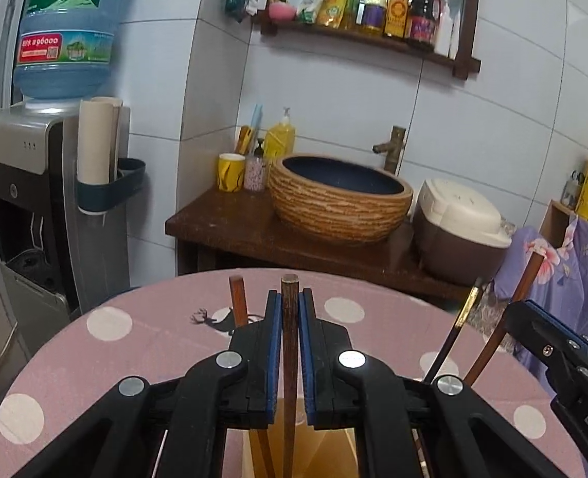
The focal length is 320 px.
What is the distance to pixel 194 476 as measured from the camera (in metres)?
0.04

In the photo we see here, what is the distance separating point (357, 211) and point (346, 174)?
1.035 feet

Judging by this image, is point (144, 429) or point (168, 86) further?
point (168, 86)

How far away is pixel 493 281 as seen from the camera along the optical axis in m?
0.66

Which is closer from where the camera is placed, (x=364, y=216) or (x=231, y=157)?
(x=364, y=216)

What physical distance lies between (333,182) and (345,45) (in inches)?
18.40

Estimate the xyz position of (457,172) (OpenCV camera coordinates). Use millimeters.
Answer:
(584, -229, 1003)

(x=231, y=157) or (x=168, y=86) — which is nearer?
(x=168, y=86)

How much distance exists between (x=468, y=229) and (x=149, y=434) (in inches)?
26.06

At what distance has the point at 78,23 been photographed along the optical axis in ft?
1.36

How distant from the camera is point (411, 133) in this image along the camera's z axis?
0.97m

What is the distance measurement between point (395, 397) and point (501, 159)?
119.7 cm

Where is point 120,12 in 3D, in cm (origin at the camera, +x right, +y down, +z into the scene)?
(-41.8, -53.3, 52.2)

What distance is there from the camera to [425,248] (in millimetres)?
679

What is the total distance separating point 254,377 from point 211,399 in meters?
0.01

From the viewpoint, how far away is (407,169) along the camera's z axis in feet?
3.38

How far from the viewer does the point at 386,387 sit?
0.07 metres

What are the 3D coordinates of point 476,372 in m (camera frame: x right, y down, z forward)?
(0.108, 0.082, 0.154)

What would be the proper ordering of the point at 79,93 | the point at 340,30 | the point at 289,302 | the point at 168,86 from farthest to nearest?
1. the point at 340,30
2. the point at 168,86
3. the point at 79,93
4. the point at 289,302

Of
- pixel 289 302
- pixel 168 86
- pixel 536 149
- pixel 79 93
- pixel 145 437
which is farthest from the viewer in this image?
pixel 536 149

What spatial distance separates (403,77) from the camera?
90.0 cm

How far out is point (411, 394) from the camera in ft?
0.24

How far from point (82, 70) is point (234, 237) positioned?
0.52 metres
